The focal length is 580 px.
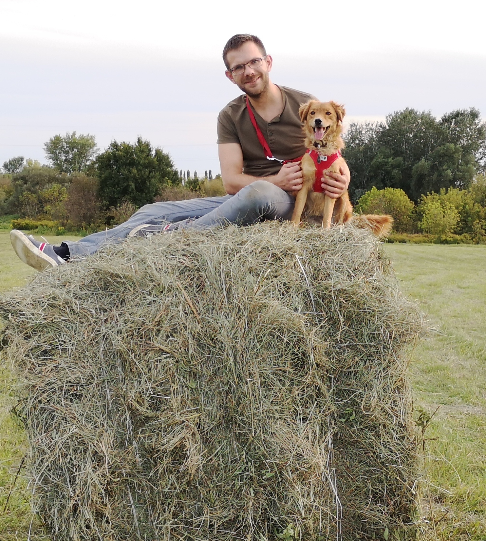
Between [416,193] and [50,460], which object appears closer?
[50,460]

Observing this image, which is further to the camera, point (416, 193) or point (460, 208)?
point (416, 193)

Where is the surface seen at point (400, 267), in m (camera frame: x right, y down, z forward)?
(4.81, -0.10, 17.81)

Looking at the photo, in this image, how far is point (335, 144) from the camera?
4267mm

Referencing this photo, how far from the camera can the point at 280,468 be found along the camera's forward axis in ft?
9.36

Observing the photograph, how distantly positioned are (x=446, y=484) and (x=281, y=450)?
2349mm

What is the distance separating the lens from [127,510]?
282 cm

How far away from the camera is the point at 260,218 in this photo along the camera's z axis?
4.24 meters

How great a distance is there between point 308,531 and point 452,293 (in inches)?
451

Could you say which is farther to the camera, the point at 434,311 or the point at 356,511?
the point at 434,311

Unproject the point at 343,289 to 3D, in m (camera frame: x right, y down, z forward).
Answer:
(0.55, 0.10, 3.19)

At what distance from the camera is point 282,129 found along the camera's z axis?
15.9 feet

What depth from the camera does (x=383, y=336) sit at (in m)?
3.11

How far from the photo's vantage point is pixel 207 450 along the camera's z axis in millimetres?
2843

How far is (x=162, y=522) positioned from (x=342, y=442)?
40.3 inches

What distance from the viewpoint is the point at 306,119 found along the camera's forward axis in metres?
4.33

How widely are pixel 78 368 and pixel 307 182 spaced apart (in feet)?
7.18

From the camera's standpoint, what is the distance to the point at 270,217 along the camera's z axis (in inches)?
170

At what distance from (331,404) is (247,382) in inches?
20.0

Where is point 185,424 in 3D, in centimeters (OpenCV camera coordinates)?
(-28, 75, 280)

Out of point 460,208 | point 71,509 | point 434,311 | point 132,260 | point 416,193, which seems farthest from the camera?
point 416,193

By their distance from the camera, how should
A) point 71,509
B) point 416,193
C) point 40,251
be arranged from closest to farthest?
point 71,509 < point 40,251 < point 416,193

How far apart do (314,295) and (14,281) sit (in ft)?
38.1
